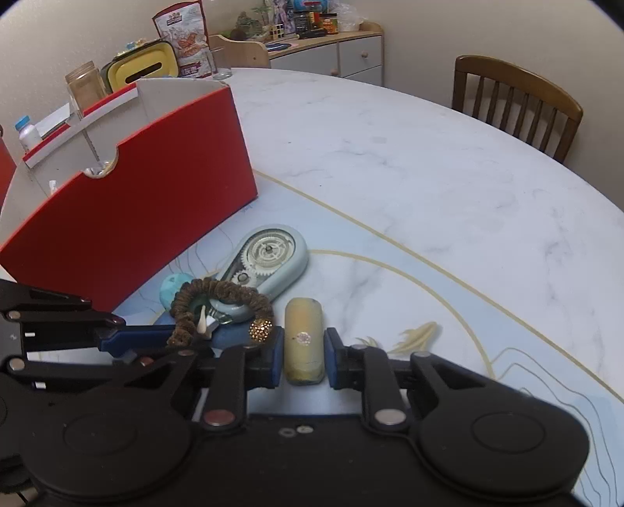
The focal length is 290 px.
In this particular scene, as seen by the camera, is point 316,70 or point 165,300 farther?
point 316,70

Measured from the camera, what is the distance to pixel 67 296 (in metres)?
0.12

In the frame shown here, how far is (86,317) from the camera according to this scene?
0.12 meters

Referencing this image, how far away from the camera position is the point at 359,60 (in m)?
0.81

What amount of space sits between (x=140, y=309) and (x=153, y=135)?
0.13 m

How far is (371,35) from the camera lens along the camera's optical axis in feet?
2.54

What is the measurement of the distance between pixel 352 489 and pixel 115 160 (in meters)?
0.20

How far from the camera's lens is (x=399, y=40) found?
0.80m

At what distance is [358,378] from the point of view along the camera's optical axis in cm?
9.7

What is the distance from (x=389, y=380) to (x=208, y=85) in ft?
0.79

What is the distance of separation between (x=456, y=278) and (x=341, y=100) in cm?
33.6

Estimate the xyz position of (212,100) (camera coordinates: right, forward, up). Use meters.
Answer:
(-0.065, 0.173, 0.117)

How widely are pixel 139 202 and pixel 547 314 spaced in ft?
1.01

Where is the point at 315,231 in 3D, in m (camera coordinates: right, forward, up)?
(0.008, 0.227, 0.028)

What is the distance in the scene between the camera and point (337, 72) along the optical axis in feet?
2.54

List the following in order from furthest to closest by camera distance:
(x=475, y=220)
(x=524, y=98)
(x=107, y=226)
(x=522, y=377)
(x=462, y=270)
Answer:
(x=524, y=98), (x=475, y=220), (x=462, y=270), (x=107, y=226), (x=522, y=377)

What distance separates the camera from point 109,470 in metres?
0.03

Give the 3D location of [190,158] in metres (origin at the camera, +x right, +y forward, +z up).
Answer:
(-0.083, 0.188, 0.078)

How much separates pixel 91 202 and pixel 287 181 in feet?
0.58

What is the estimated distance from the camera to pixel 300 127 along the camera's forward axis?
1.120ft

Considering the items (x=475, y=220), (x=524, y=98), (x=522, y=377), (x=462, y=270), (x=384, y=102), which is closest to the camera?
(x=522, y=377)

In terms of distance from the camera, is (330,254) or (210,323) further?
(330,254)

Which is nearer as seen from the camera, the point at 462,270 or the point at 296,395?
the point at 296,395
